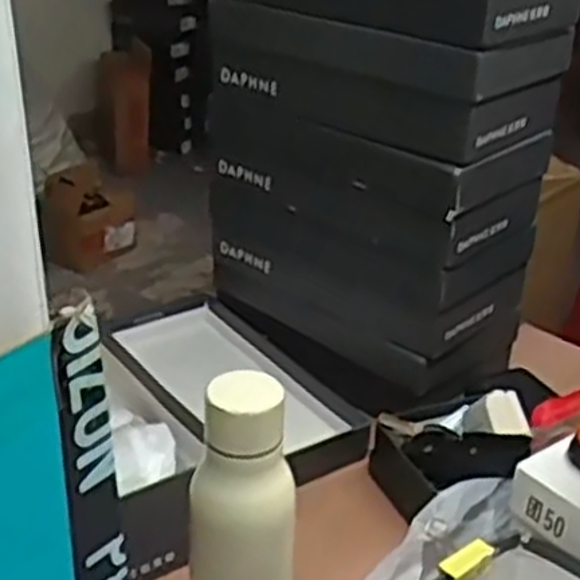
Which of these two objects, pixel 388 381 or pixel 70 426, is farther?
pixel 388 381

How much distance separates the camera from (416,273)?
823mm

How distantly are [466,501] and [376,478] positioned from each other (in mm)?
126

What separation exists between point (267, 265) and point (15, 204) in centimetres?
59.7

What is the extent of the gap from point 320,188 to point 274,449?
0.347 m

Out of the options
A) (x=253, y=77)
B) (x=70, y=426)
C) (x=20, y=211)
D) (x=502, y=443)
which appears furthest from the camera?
(x=253, y=77)

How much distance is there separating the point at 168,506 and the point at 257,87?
39.0 cm

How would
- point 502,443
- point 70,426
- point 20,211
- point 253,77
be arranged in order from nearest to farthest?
point 20,211
point 70,426
point 502,443
point 253,77

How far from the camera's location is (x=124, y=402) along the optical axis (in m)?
0.860

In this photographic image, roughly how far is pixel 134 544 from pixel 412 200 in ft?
1.168

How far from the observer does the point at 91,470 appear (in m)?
0.445

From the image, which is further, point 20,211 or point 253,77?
point 253,77

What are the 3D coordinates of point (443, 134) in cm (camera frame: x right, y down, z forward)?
(12.5, -12.6, 77.4)

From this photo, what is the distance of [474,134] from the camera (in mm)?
772

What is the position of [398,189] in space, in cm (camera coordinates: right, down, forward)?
(9.1, -8.4, 80.1)

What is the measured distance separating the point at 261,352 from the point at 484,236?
0.274 meters

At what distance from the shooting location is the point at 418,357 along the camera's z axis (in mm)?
870

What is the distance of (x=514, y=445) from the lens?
0.780m

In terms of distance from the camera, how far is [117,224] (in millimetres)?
2538

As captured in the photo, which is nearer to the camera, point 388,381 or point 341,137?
point 341,137

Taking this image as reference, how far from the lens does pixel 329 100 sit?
83.2 centimetres

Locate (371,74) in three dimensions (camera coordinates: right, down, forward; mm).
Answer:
(68, -180, 793)

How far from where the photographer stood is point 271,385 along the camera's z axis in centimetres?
56.5
